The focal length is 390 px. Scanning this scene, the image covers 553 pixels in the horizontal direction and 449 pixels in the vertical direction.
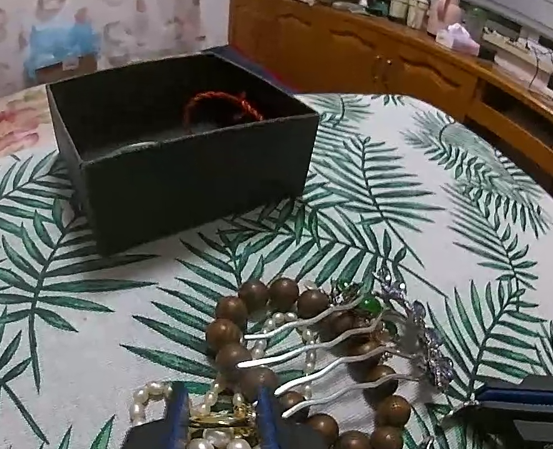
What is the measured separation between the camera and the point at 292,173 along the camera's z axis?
0.728 feet

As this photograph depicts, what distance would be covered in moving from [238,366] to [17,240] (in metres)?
0.145

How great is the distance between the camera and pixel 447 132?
0.386m

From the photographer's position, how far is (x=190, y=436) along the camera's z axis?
10.5 cm

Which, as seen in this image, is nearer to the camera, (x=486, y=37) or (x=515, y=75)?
(x=515, y=75)

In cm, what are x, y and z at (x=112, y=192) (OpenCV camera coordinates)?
(-7.1, -1.6, 15.8)

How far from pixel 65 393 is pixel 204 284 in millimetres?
81

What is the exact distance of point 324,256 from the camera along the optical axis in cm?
20.3

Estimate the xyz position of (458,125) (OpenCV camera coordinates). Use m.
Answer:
(0.216, -0.124, 0.412)

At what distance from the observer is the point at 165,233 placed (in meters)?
0.194

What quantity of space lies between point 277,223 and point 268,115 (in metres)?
0.074

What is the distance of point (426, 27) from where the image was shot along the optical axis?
1.456 m

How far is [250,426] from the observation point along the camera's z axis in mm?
110

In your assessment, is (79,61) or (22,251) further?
(79,61)

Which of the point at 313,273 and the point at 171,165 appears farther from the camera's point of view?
the point at 313,273

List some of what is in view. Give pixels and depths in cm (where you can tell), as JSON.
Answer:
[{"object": "black box", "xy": [200, 173], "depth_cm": 18.2}, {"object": "red cord bracelet", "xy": [219, 106]}]

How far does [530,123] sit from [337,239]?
127.2cm

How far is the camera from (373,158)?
29.7 centimetres
